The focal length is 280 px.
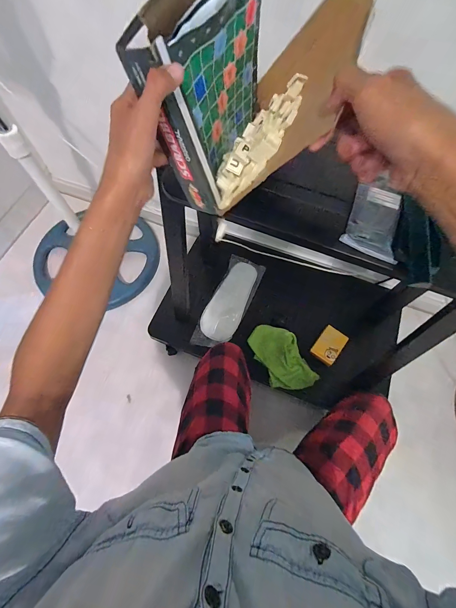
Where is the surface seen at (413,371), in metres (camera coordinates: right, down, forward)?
(0.546, 0.199, 0.835)

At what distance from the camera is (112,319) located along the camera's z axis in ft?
2.974

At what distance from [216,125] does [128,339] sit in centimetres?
70.2

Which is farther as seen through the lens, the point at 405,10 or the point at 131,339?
the point at 131,339

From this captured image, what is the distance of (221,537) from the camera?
245 millimetres

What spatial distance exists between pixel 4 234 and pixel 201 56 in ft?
3.287

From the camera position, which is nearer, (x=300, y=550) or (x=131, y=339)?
(x=300, y=550)

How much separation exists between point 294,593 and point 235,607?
0.040 metres

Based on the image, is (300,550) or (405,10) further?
(405,10)

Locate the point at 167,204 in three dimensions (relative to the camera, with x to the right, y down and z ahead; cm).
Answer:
(-11.1, -18.3, 51.9)

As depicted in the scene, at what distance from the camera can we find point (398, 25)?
40.8cm

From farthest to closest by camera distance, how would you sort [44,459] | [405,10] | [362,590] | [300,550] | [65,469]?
[65,469], [405,10], [44,459], [300,550], [362,590]

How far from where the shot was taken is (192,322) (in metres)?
0.878

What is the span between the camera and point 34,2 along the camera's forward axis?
1.864 ft

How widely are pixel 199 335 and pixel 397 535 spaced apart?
63.5cm

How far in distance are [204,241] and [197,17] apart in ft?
2.016

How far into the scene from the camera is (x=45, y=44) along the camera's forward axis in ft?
2.059

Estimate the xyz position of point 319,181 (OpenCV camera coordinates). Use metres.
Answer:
(0.133, -0.178, 0.411)

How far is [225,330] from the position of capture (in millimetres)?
813

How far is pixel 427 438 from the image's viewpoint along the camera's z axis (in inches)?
31.36

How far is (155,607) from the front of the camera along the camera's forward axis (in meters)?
0.179

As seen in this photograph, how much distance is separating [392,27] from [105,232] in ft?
1.678

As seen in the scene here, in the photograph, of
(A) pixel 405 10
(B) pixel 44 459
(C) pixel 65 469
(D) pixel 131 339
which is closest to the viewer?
(B) pixel 44 459
